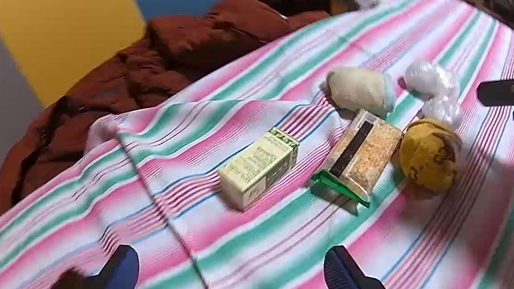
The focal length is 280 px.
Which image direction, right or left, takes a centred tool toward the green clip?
Right
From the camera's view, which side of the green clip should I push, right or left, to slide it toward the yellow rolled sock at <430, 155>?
Left
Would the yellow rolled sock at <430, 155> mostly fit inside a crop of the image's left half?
No
